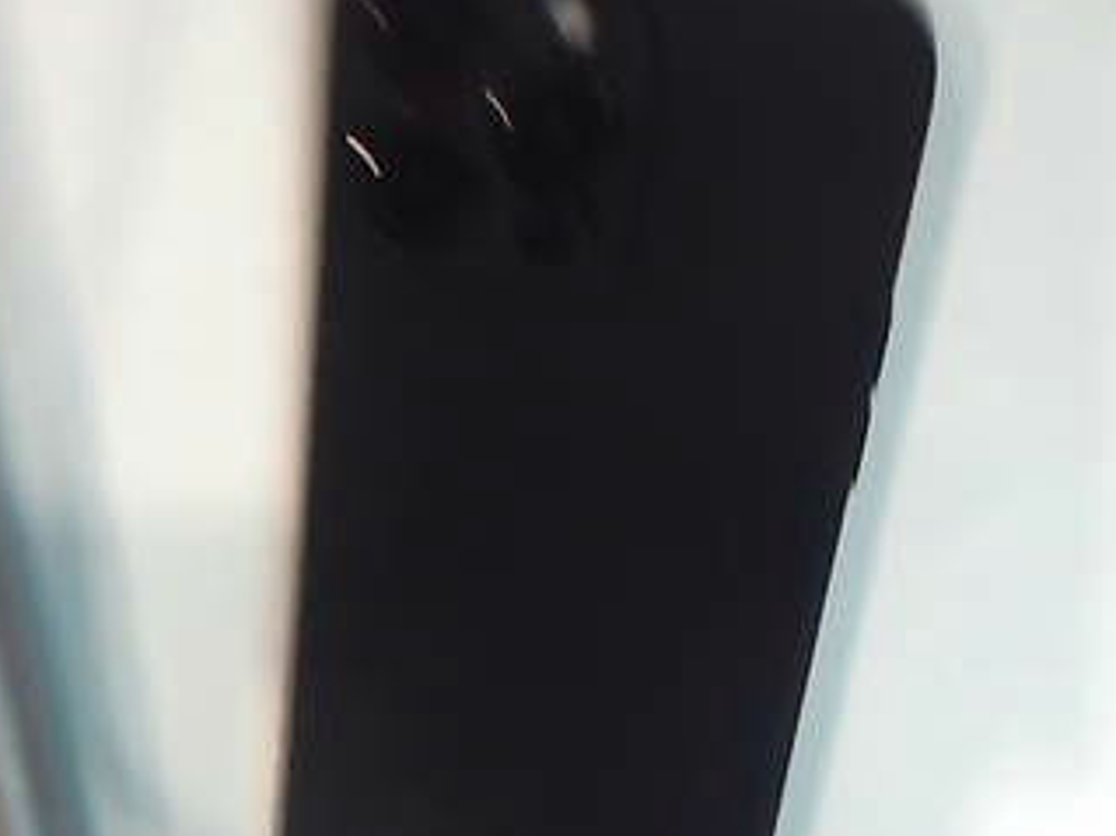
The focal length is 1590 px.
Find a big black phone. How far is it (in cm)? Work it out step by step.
Location: (620, 166)
Edge pixels: (314, 414), (840, 515)
Size in pixels = sqrt((840 - 314)**2 + (515 - 414)**2) = 536 px
Real size ~ 7.6 cm
Distance = focal length * real size / size in pixels = 1590 * 7.6 / 536 = 22.5 cm
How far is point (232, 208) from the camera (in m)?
0.23
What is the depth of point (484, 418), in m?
0.22
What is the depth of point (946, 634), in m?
0.24
